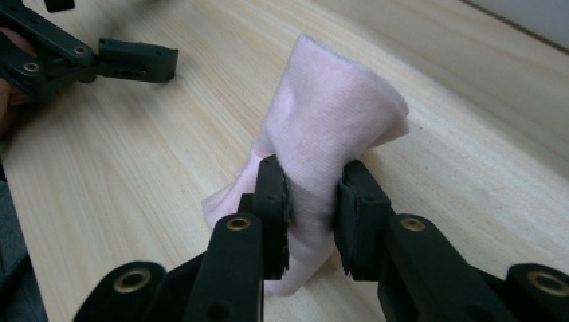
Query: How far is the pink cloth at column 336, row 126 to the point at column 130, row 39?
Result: About 0.195m.
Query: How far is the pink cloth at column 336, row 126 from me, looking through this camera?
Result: About 0.081m.
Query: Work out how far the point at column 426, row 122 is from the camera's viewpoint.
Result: About 0.127m.
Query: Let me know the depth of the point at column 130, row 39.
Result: About 0.209m.
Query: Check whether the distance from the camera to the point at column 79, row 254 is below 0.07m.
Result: No.
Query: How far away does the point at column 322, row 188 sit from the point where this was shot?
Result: About 0.087m.
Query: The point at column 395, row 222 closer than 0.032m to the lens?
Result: No.
